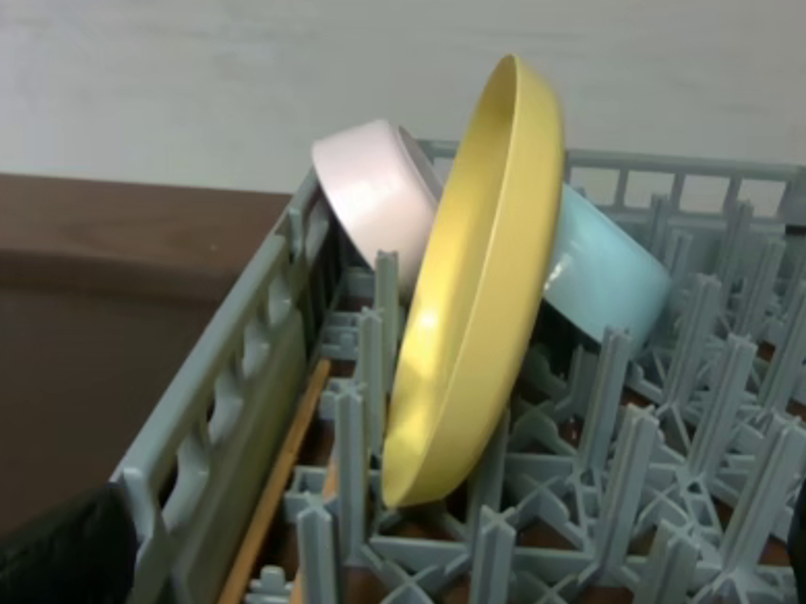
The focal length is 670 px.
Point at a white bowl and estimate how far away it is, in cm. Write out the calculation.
Position in the image: (379, 189)
Endpoints: (347, 130), (421, 255)
Apparent size = sqrt((421 - 347)**2 + (255 - 130)**2) = 145 px
True size ~ 8.6 cm
Depth = focal length * true size / apparent size = 670 * 8.6 / 145 = 39.7 cm
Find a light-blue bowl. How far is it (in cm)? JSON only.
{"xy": [608, 265], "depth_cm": 32.0}
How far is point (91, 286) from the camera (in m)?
0.461
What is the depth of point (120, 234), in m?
0.535
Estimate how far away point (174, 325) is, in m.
0.428
